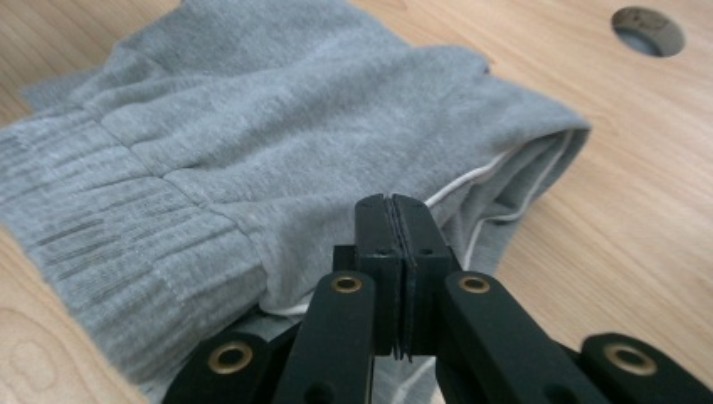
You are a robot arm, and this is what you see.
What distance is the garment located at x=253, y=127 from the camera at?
15.9 centimetres.
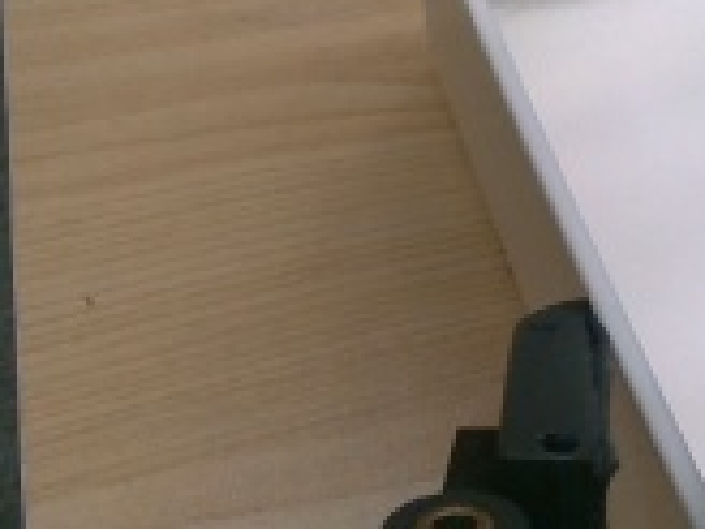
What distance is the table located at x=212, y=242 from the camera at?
22.6 centimetres.
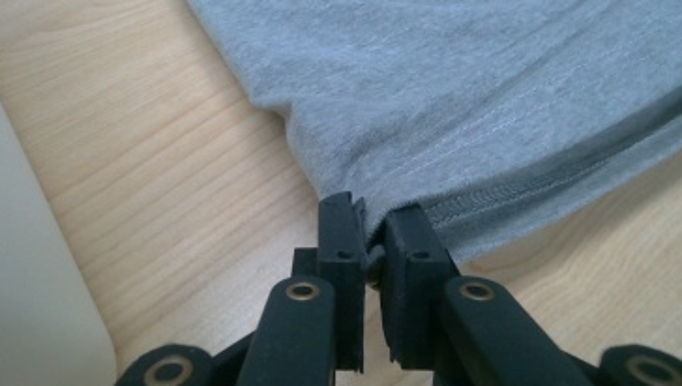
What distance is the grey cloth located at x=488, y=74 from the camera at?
17.3 centimetres.
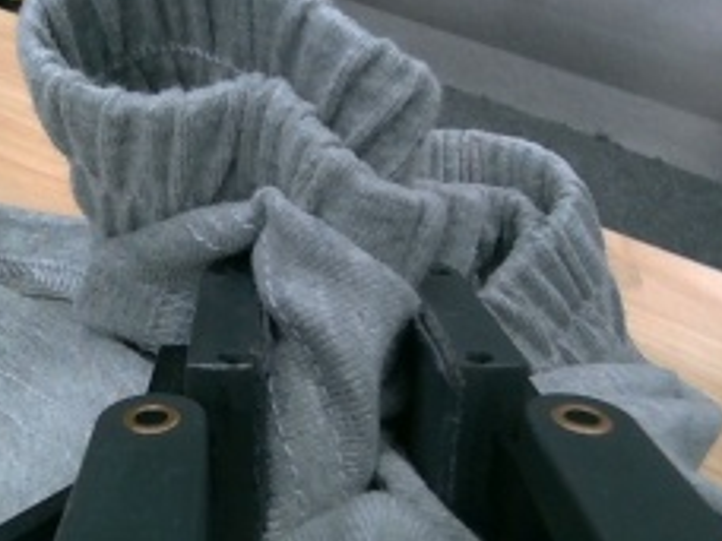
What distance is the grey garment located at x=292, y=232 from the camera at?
9.3 centimetres.
